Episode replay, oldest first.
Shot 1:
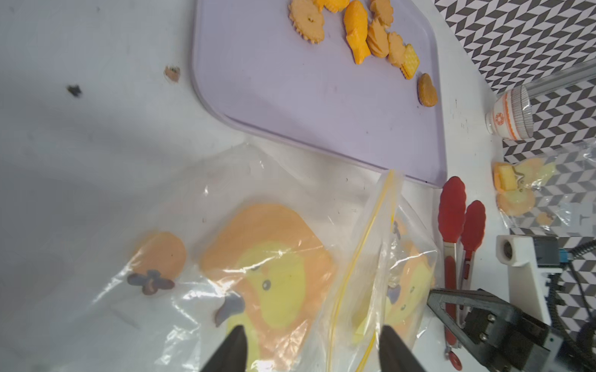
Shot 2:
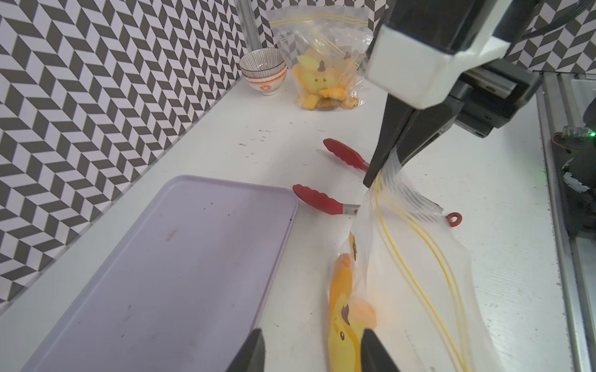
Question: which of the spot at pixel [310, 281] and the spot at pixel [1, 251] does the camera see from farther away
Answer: The more distant is the spot at pixel [1, 251].

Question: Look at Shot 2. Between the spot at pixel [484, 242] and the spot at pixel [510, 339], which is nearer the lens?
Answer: The spot at pixel [510, 339] is closer.

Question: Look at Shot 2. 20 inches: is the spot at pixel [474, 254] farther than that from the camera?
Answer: No

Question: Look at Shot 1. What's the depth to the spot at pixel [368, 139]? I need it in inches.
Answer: Somewhere near 12 inches.

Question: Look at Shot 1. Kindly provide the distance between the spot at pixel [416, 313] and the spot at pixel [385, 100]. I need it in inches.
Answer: About 10 inches, straight-line.

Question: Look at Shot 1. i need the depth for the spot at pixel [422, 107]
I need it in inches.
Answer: The depth is 17 inches.

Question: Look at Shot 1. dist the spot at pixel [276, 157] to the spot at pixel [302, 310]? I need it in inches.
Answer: I get 5 inches.

